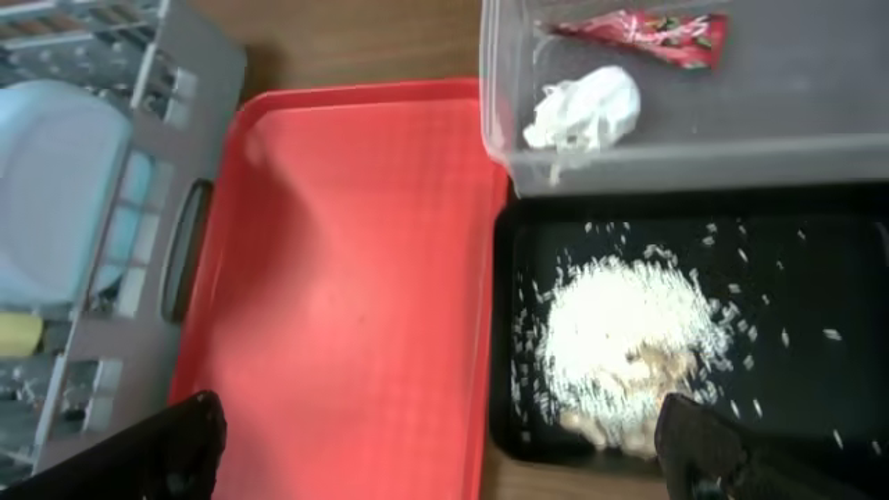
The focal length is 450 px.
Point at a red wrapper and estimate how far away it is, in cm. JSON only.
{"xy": [639, 32], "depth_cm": 36.2}
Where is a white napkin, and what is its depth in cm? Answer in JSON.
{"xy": [584, 107], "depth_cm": 34.1}
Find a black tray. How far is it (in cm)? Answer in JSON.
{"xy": [821, 278], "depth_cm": 30.1}
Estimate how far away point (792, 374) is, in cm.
29.3
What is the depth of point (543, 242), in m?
0.362
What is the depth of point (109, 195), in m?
0.383
